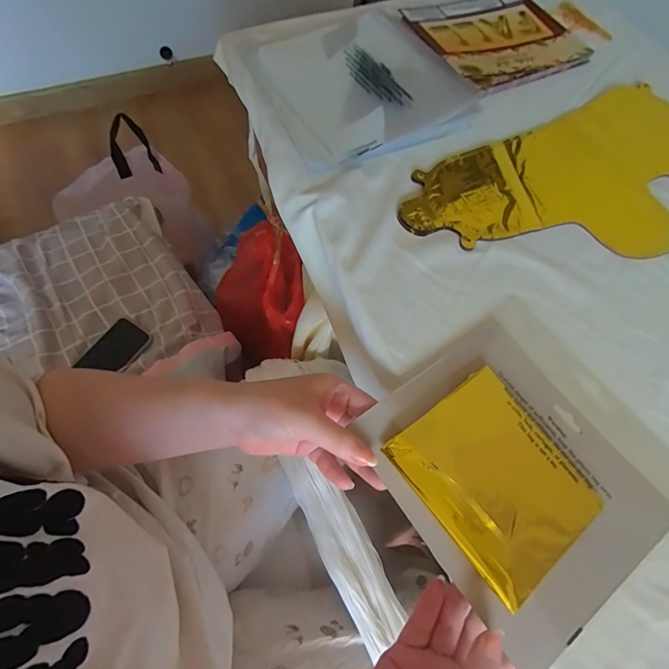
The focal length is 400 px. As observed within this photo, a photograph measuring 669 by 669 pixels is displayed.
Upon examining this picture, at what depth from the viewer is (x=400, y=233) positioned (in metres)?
0.387

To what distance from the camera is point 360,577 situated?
45.3 centimetres

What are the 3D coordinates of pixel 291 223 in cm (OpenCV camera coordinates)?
(-4.4, -11.5, 40.9)

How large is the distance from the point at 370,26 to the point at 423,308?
41.3 centimetres

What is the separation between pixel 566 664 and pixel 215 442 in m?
0.287

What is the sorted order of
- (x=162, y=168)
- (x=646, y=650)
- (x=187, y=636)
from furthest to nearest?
(x=162, y=168), (x=187, y=636), (x=646, y=650)

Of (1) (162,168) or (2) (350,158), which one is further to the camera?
(1) (162,168)

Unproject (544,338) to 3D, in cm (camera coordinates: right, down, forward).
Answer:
(18.3, 0.3, 34.7)

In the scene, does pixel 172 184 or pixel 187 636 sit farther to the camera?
pixel 172 184

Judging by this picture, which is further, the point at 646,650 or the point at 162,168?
the point at 162,168

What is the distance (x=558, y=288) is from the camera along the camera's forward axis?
1.211 ft

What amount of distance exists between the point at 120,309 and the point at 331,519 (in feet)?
1.693

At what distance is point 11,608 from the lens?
0.688ft

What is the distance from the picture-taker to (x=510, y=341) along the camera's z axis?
34.2 cm

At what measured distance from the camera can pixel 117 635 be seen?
26.0 cm

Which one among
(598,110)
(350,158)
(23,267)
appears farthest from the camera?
(23,267)

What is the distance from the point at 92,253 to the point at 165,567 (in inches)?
24.42

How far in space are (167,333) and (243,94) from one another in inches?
15.71

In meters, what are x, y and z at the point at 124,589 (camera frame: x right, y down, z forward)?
(-0.149, 0.182, 0.281)

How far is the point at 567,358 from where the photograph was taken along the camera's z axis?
13.42 inches

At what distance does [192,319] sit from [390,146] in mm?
455

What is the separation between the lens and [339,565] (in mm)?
458

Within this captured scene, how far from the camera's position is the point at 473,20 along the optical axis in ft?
1.778
